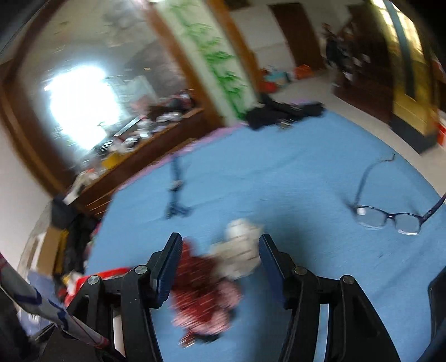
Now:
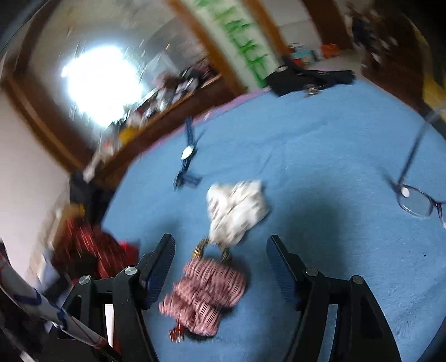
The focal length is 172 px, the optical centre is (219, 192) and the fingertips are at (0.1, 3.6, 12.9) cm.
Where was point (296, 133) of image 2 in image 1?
[272, 167]
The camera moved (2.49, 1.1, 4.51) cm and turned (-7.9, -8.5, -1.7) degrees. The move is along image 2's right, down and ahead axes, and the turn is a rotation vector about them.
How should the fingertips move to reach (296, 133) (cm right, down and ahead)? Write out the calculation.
Match in image 1: (272, 167)
Lens distortion: too large to triangulate
Estimated depth: about 26.4 cm
Right of the camera: about 13.2 cm
Down from the camera: about -10.2 cm
Offset = (right, down, depth) - fingertips = (13.2, -10.2, 26.4) - (0.1, 3.6, 12.9) = (13.1, -13.8, 13.5) cm
Would the fingertips close on that exact spot? no
